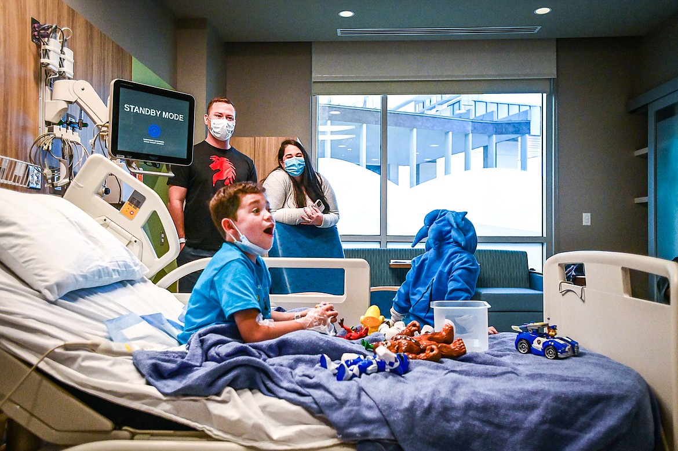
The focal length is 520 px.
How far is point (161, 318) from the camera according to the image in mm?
1626

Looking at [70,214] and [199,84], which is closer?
[70,214]

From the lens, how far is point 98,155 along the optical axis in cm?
186

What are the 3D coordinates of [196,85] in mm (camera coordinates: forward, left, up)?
(4305, 1185, 1165)

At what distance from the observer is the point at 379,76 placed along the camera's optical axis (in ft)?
16.0

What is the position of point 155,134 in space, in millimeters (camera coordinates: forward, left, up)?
(1913, 681, 336)

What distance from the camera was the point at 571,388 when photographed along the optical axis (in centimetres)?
112

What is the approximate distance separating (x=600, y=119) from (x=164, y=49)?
3.91 metres

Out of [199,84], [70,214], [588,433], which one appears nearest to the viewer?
[588,433]

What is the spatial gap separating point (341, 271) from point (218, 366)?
5.62 ft

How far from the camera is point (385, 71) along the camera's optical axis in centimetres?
489

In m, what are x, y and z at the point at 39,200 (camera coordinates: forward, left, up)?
(1.55, 0.90, 0.07)

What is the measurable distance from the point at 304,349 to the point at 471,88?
13.6 ft

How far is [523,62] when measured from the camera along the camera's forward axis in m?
4.81

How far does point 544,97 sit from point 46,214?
4.64 m

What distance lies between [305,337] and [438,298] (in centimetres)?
125

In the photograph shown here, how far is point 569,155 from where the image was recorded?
4.85m

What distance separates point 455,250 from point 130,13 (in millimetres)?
2626

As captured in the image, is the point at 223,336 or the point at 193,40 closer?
the point at 223,336

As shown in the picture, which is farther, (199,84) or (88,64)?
(199,84)

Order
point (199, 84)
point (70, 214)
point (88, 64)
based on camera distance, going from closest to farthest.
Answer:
point (70, 214) → point (88, 64) → point (199, 84)

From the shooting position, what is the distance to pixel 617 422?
3.52 feet

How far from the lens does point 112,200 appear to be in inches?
115
